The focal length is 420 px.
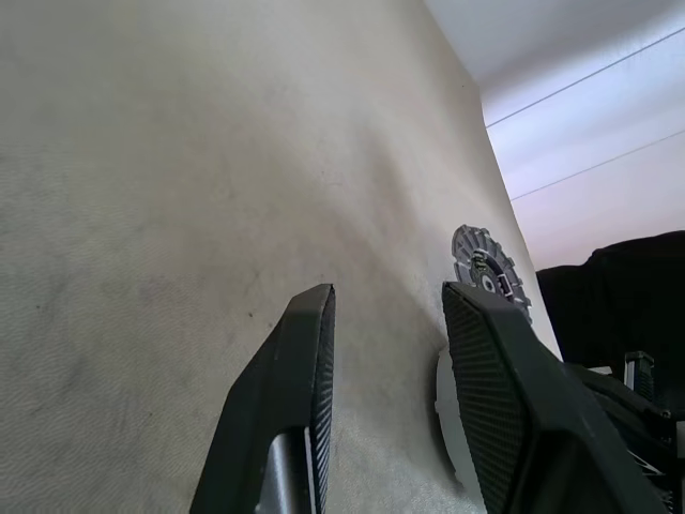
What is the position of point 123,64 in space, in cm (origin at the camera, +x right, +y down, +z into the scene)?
(-7.0, -6.3, 13.5)

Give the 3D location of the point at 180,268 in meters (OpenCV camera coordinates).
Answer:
(-0.048, 0.003, 0.128)

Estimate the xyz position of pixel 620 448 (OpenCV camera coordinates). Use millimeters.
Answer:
(41, 28, 62)

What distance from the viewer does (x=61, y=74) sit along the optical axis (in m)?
0.116

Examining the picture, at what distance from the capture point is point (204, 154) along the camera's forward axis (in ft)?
0.500

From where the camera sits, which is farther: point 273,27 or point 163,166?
point 273,27

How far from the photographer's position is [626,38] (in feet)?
2.770

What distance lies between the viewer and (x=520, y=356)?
6.9 cm

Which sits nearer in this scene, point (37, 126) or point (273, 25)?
point (37, 126)

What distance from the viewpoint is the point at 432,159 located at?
389 millimetres

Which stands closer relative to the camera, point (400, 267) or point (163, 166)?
point (163, 166)

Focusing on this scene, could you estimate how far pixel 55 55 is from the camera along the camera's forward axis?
11.6cm

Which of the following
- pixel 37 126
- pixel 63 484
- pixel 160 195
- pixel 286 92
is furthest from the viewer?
pixel 286 92

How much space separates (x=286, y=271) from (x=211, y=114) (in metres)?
0.067

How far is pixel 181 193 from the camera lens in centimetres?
13.8

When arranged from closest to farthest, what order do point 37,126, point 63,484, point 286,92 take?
point 63,484, point 37,126, point 286,92

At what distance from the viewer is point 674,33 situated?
0.818m

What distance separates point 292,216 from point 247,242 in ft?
0.106

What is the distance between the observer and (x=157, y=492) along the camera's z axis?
100 mm

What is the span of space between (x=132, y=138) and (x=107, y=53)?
0.097 feet

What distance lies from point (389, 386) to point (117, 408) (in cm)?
12.4

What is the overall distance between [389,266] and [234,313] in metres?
0.117

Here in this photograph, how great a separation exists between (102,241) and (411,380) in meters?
0.156
